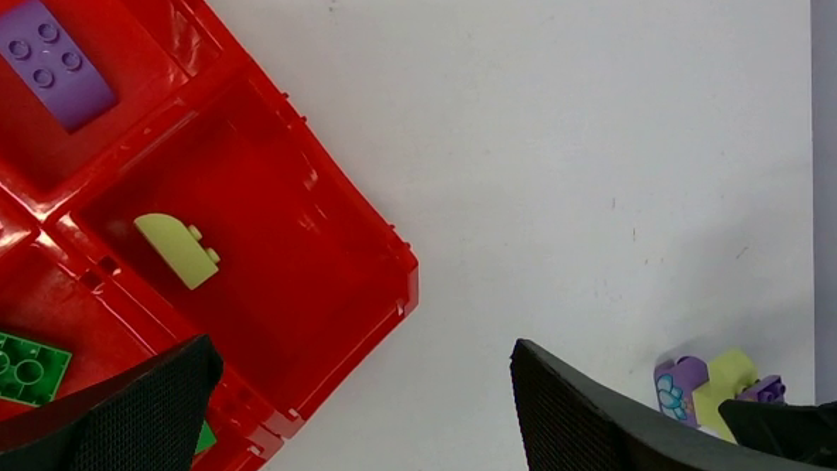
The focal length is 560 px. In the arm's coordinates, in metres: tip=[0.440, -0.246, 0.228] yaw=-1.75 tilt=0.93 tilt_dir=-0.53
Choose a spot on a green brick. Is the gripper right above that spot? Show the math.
Green brick: pixel (10, 364)
Spot straight below the gripper: (234, 298)
Error right in the picture ~ -0.115 m
Error up in the picture ~ -0.031 m
Picture right, in the arm's axes = (cos(yaw), sin(yaw)) = (cos(-1.75), sin(-1.75)) = (-0.178, -0.984)
Picture up, in the arm's axes = (-sin(yaw), cos(yaw)) = (0.984, -0.178)
Move = error right * picture right + error up * picture up = -0.115 * (-0.178, -0.984) + (-0.031) * (0.984, -0.178) = (-0.010, 0.119) m
New position = tip + move = (0.440, -0.246) + (-0.010, 0.119) = (0.430, -0.127) m
Length of the move = sqrt((-0.010)**2 + 0.119**2) = 0.119 m
Lined up (within 0.02 m)? 0.119 >= 0.02, so no
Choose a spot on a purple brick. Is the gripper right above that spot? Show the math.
Purple brick: pixel (50, 44)
Spot straight below the gripper: (234, 298)
Error right in the picture ~ -0.095 m
Error up in the picture ~ 0.130 m
Picture right, in the arm's axes = (cos(yaw), sin(yaw)) = (cos(-1.75), sin(-1.75)) = (-0.178, -0.984)
Picture up, in the arm's axes = (-sin(yaw), cos(yaw)) = (0.984, -0.178)
Move = error right * picture right + error up * picture up = -0.095 * (-0.178, -0.984) + 0.130 * (0.984, -0.178) = (0.145, 0.070) m
New position = tip + move = (0.440, -0.246) + (0.145, 0.070) = (0.585, -0.176) m
Length of the move = sqrt(0.145**2 + 0.070**2) = 0.161 m
Lined up (within 0.02 m)? 0.161 >= 0.02, so no
